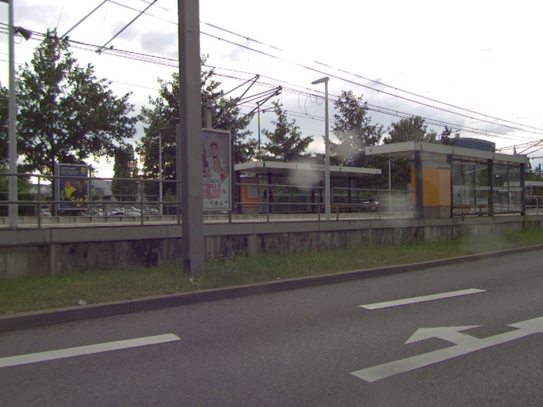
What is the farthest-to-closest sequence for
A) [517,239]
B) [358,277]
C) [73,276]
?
1. [517,239]
2. [358,277]
3. [73,276]

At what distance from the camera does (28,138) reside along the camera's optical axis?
2756cm

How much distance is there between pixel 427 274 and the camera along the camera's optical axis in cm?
929

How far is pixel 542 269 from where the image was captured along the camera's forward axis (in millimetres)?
10376

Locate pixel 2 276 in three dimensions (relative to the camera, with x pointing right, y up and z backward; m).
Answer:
(-4.15, -1.09, -6.31)

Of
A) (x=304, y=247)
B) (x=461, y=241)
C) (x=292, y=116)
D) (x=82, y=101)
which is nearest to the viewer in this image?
(x=304, y=247)

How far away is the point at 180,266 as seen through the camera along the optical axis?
802 centimetres

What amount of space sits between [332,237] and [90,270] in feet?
24.2

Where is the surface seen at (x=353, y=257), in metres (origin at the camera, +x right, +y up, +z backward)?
(1.90, -1.21, -10.45)

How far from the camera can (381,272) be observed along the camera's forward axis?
9606 millimetres

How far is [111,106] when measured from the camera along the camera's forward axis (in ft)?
91.1

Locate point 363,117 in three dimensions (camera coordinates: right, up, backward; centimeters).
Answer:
(1108, 1006, -5456)

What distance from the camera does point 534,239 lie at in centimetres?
1688

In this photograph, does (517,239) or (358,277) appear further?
(517,239)

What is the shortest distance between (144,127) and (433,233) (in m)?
25.6

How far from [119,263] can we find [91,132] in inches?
1043

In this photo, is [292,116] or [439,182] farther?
[292,116]

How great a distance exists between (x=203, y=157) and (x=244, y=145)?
27184 millimetres

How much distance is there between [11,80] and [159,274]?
4.07 m

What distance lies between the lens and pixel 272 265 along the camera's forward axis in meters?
8.70

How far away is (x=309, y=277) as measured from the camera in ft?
26.9

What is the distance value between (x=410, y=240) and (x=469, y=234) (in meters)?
3.46
